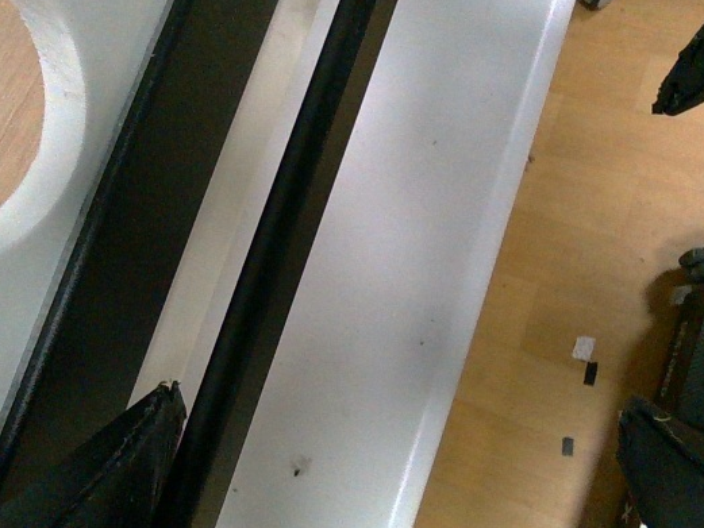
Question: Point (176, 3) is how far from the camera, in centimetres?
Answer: 10.2 cm.

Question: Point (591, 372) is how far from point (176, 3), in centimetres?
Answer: 95.1 cm.

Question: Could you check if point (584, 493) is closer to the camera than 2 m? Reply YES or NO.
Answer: YES.

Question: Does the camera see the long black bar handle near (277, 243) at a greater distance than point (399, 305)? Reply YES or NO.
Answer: NO.

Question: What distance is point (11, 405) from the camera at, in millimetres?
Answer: 92 mm.

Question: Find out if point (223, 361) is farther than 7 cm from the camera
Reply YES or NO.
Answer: YES.

